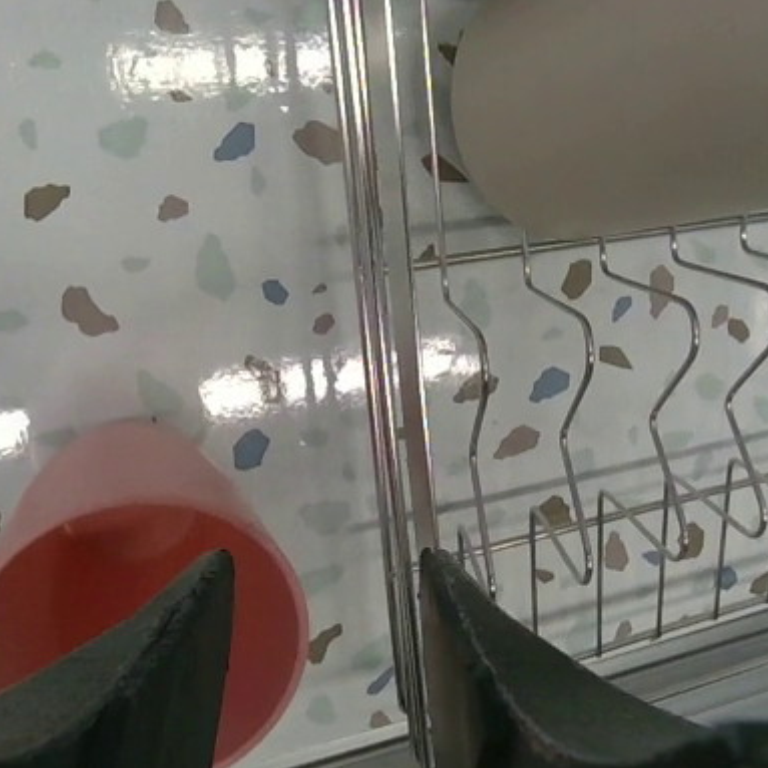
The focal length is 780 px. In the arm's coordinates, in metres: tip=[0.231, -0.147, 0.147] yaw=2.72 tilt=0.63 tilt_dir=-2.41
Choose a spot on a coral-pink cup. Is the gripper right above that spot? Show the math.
Coral-pink cup: pixel (59, 576)
Where the gripper would land: (230, 401)
Error right in the image ≈ -0.059 m
Error up in the image ≈ -0.047 m
Image right, in the arm's axes = (cos(yaw), sin(yaw)) = (cos(2.72), sin(2.72)) = (-0.912, 0.409)
Image up, in the arm's axes = (-sin(yaw), cos(yaw)) = (-0.409, -0.912)
Move = error right × image right + error up × image up = -0.059 × (-0.912, 0.409) + (-0.047) × (-0.409, -0.912) = (0.073, 0.019) m
Goal = tip + move = (0.231, -0.147) + (0.073, 0.019) = (0.304, -0.128) m
Length of the move = √(0.073² + 0.019²) = 0.075 m
Lined up (within 0.02 m)? 0.075 ≥ 0.02, so no
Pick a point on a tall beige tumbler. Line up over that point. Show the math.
Tall beige tumbler: pixel (642, 85)
Where the gripper would land: (230, 401)
Error right in the image ≈ 0.074 m
Error up in the image ≈ 0.091 m
Image right, in the arm's axes = (cos(yaw), sin(yaw)) = (cos(2.72), sin(2.72)) = (-0.912, 0.409)
Image up, in the arm's axes = (-sin(yaw), cos(yaw)) = (-0.409, -0.912)
Move = error right × image right + error up × image up = 0.074 × (-0.912, 0.409) + 0.091 × (-0.409, -0.912) = (-0.105, -0.053) m
Goal = tip + move = (0.231, -0.147) + (-0.105, -0.053) = (0.126, -0.200) m
Length of the move = √((-0.105)² + (-0.053)²) = 0.118 m
Already lined up (within 0.02 m)? 0.118 ≥ 0.02, so no
